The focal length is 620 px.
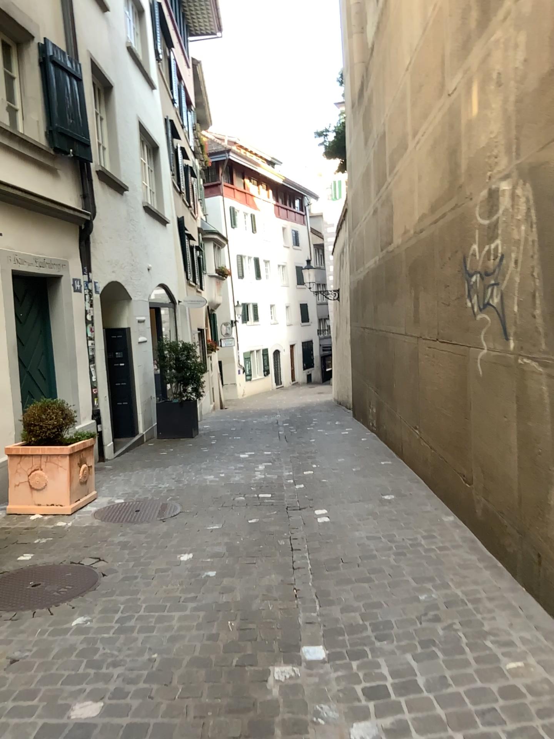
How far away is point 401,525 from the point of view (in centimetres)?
419

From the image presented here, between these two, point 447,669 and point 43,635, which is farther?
point 43,635

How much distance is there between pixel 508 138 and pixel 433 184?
175cm

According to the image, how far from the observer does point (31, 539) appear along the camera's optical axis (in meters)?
4.29

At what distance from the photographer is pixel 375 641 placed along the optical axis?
2.65 metres

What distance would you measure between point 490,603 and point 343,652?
79 cm

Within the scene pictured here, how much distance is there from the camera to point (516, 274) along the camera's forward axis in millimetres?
2936

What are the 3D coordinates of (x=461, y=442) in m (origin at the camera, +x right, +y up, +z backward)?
(1.23, -0.53, -4.09)

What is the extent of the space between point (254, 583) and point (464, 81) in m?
3.16

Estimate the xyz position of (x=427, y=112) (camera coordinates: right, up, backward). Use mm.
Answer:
(1159, 1905, -4734)

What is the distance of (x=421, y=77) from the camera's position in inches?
194

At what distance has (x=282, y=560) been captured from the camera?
3686 millimetres

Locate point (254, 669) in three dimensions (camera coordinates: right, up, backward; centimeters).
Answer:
(-9, -123, -246)

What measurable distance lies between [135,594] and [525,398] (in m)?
2.22

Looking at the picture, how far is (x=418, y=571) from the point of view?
3363 mm

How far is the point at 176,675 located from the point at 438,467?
290cm

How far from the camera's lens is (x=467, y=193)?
3701 millimetres

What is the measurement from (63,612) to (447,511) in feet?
8.81

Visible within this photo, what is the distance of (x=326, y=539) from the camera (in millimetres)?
4008
